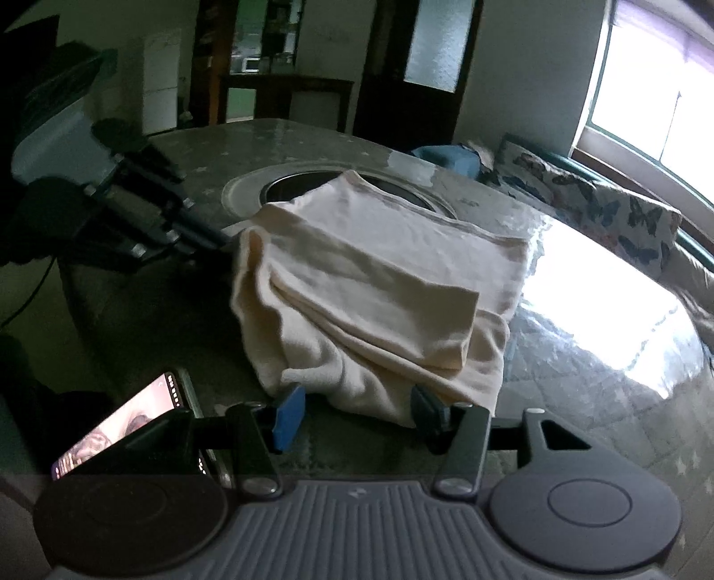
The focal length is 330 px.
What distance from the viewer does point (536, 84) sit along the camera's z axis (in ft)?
4.873

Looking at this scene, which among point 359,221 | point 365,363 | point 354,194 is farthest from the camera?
point 354,194

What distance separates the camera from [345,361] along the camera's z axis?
7.77 inches

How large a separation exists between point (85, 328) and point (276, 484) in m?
0.242

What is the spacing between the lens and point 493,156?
171.9 centimetres

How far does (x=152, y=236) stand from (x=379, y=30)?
107.28 inches

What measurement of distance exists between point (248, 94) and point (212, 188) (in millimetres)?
4144

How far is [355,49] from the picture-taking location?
2079 millimetres

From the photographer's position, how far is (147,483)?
0.050 metres

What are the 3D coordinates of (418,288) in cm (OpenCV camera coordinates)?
(4.5, -1.6, 25.5)

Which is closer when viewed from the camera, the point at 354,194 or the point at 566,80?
the point at 354,194

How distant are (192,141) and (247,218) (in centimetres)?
46.4

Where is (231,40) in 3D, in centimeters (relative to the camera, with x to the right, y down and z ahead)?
(-176.9, -368.7, 318.9)

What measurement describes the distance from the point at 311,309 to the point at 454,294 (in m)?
0.106

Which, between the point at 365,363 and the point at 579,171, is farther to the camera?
the point at 579,171

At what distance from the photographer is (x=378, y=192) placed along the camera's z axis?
1.501 ft

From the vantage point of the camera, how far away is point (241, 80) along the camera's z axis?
2.000 metres

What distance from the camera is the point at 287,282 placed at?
236mm

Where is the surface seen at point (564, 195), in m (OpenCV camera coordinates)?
(1.105, -0.615, 1.482)

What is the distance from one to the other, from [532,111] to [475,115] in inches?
15.30

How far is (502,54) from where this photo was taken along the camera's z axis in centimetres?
149.3

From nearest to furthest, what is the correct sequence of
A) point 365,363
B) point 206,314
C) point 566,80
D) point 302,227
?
point 365,363 < point 206,314 < point 302,227 < point 566,80

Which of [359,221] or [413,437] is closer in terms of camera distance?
[413,437]
